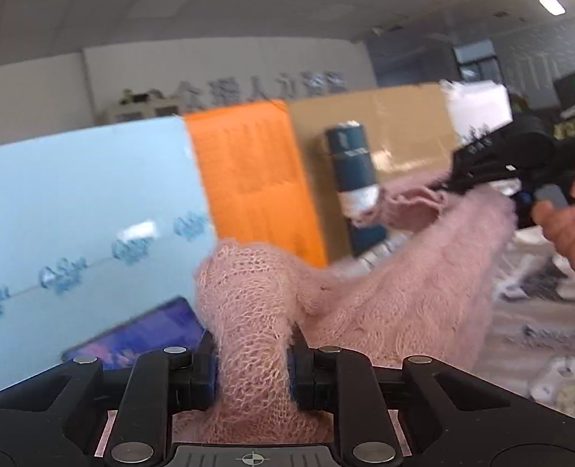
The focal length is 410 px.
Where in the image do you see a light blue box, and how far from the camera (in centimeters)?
[5, 249], 31.0 centimeters

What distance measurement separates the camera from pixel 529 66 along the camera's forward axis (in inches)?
201.06

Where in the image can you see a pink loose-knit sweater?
(414, 266)

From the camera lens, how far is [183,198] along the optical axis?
0.48 metres

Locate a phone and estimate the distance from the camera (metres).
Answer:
[143,337], 0.398 metres

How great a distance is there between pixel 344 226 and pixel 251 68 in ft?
15.35

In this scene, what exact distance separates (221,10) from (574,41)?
495.2 centimetres

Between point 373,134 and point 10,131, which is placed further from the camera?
point 10,131

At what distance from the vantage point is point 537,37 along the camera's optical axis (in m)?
4.88

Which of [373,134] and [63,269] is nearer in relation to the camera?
[63,269]

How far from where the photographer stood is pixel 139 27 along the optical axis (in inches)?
139.39

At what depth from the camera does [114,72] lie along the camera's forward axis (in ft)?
12.28

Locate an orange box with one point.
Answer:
(254, 177)

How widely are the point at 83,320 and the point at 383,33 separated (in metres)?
6.53

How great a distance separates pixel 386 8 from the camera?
185.32 inches

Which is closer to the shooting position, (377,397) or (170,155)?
(377,397)

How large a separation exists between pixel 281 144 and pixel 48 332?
0.43 metres

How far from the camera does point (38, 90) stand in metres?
3.32

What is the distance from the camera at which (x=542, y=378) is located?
21.1 centimetres

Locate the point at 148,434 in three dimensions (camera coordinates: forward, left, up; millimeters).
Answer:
(64, 24, -36)

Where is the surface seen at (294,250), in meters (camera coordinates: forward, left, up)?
(0.640, -0.011, -0.026)

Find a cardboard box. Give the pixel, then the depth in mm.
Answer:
[392,127], 750 mm
